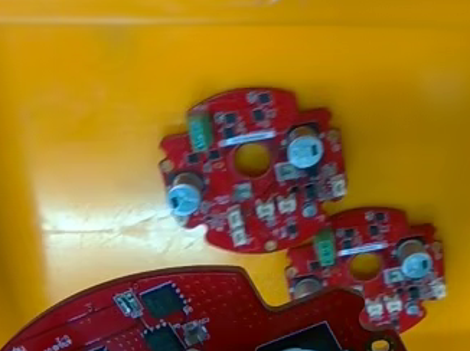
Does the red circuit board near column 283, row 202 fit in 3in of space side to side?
no
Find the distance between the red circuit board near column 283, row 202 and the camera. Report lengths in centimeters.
Looks like 29.0cm.
